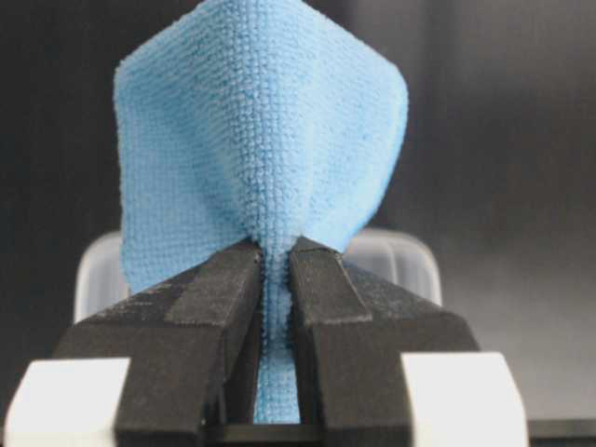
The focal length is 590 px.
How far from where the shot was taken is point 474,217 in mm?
374

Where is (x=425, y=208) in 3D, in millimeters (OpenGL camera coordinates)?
(87, 7, -374)

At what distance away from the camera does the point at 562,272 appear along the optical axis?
379 millimetres

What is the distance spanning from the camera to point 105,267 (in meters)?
0.371

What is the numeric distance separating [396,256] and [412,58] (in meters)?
0.125

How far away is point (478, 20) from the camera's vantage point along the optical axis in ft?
1.192

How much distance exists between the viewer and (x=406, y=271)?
381mm

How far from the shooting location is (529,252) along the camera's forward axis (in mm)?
377

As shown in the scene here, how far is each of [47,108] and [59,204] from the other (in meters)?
0.060

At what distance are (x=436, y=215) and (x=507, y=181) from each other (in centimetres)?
5.0

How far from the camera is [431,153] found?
0.371m

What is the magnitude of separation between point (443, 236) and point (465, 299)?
0.143ft

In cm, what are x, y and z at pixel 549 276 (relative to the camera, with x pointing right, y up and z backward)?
(16.8, -3.6, -37.9)

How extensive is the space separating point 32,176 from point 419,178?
9.60 inches

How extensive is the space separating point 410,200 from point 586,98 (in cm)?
12.6

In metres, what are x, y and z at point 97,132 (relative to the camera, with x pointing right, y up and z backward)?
(-0.118, 0.054, -0.368)

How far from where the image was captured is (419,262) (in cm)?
37.8

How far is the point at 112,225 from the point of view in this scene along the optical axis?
14.72 inches
